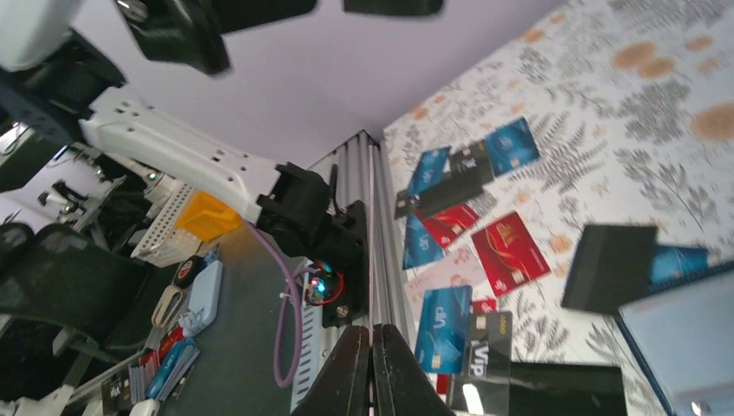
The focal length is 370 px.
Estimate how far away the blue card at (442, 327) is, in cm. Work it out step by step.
True size ≈ 8.2 cm
Edges: (436, 372), (448, 288)
Size in the image = √((448 - 436)² + (372 - 288)²) = 85 px
Distance = focal length × true size / size in the image = 370 × 8.2 / 85 = 35.7 cm
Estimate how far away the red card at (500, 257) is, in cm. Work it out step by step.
True size ≈ 5.3 cm
Edges: (483, 266), (533, 241)
Size in the image = √((533 - 483)² + (266 - 241)²) = 56 px
Distance = focal length × true size / size in the image = 370 × 5.3 / 56 = 35.0 cm
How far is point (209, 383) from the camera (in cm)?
53.7
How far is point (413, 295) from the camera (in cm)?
40.5
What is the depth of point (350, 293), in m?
0.452
